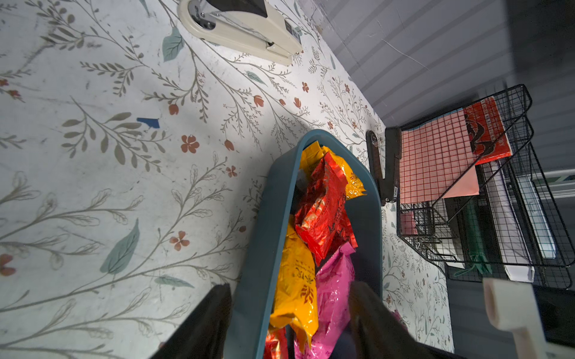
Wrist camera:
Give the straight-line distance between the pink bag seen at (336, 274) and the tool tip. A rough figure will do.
5 inches
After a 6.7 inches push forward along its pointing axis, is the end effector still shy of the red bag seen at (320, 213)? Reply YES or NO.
NO
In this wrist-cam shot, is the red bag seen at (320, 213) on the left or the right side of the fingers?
right
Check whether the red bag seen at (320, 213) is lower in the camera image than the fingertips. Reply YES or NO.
NO
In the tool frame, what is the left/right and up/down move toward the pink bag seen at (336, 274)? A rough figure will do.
right: 2 inches / down: 3 inches
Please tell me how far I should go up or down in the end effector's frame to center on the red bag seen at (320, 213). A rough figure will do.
down: 1 inch
